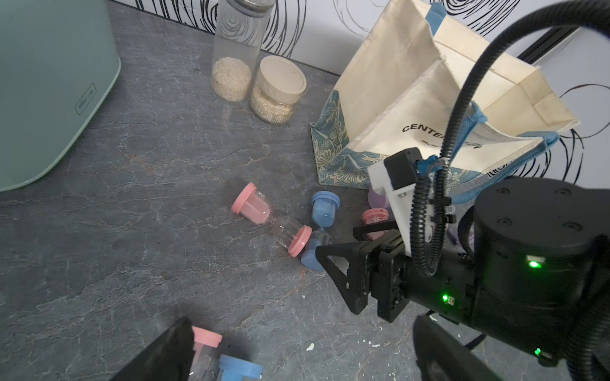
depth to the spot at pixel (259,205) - 0.306 meters
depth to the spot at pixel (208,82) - 0.399 meters
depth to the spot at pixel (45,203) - 0.238 meters
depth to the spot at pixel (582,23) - 0.089 meters
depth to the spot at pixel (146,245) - 0.260 meters
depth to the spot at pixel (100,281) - 0.230 meters
